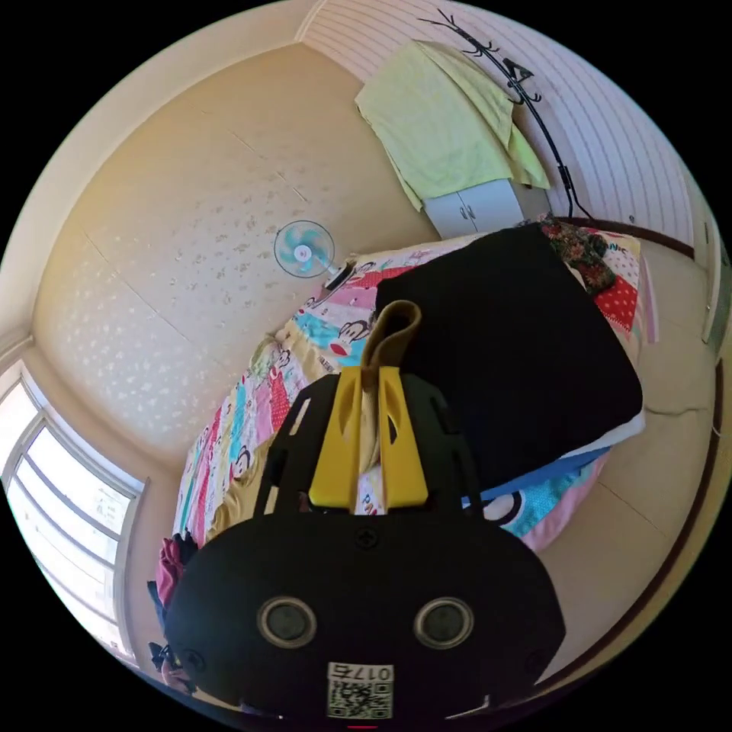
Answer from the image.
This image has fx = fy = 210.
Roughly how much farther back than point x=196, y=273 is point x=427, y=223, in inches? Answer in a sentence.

The front-to-back separation from point x=196, y=273 back to point x=427, y=223 is 20.4 inches.

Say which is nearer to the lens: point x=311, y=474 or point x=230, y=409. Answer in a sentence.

Weighing point x=311, y=474 against point x=230, y=409 for camera distance, the nearer is point x=311, y=474.

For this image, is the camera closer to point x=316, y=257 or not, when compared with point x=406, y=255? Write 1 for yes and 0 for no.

0

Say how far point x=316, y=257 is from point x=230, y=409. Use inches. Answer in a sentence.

The distance separating point x=316, y=257 and point x=230, y=409 is roughly 44.0 inches.

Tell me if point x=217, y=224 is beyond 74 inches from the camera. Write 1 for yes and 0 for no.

0

